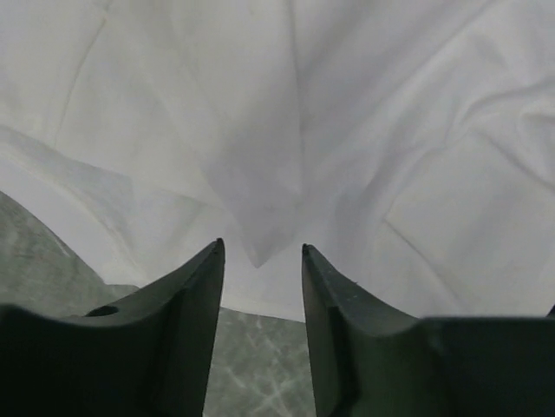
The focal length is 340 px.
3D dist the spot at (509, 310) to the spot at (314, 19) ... 0.274 m
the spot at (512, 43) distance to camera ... 0.219 m
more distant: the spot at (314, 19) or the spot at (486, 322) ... the spot at (314, 19)
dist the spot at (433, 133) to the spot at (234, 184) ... 0.140 m
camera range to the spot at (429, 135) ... 0.232 m
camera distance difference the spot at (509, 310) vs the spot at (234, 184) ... 0.054 m
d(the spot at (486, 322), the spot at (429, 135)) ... 0.226 m
